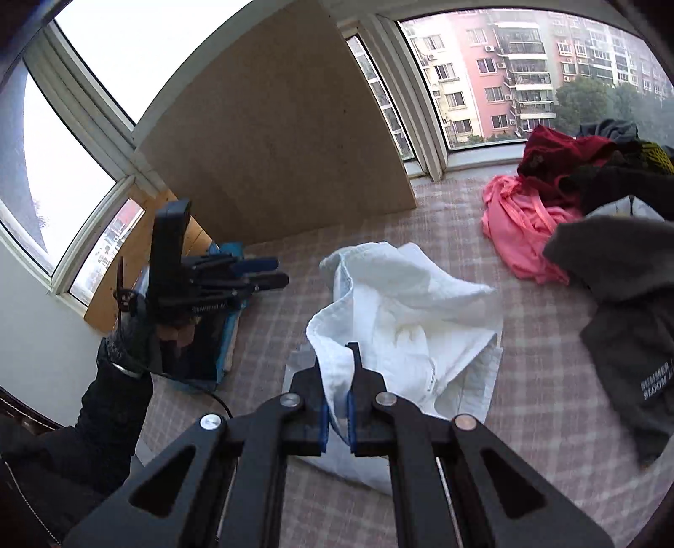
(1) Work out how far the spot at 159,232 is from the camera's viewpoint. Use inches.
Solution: Somewhere near 7.6 in.
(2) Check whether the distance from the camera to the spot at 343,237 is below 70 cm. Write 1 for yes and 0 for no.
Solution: 1
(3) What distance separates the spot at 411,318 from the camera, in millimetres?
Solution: Looks like 180 mm.
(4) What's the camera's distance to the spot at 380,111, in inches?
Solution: It's about 11.7 in away.
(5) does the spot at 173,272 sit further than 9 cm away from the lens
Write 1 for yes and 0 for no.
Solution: 1
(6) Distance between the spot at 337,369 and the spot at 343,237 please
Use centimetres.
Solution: 36.7 cm or so.
